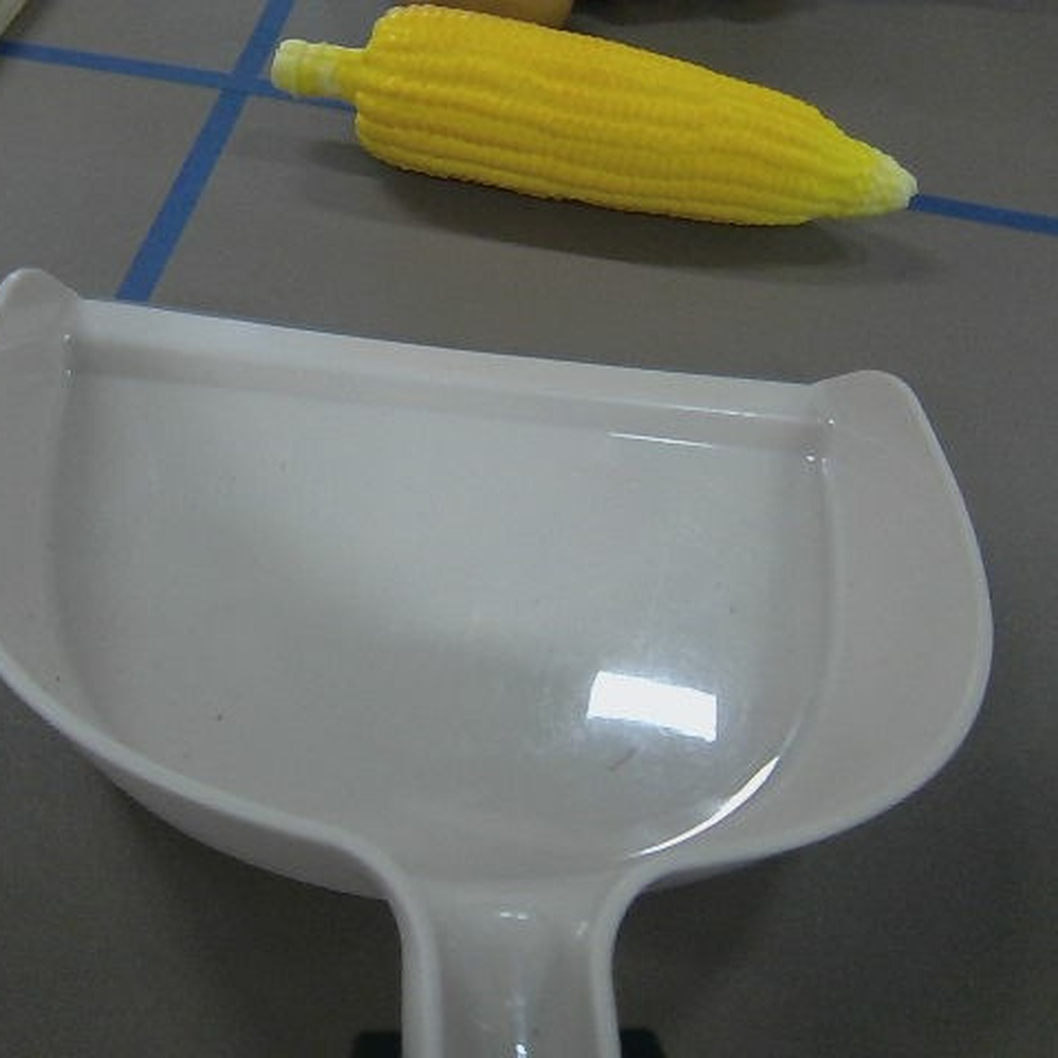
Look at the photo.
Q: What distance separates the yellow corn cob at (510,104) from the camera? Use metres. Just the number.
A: 0.317
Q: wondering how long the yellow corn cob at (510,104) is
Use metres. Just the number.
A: 0.211
